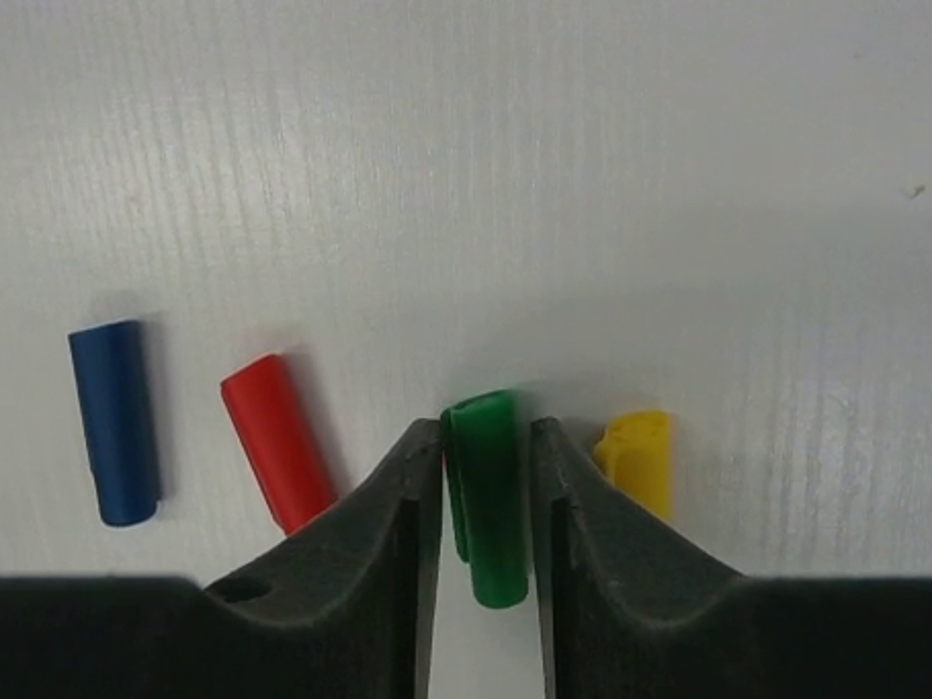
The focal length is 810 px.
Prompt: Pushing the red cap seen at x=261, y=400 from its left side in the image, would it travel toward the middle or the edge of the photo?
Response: the middle

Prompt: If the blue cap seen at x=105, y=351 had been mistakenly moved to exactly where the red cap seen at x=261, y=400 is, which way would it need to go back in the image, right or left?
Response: left

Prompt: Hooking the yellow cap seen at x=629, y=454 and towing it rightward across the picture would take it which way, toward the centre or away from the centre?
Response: away from the centre

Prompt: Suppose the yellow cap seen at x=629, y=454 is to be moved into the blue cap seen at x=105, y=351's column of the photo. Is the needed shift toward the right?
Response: no

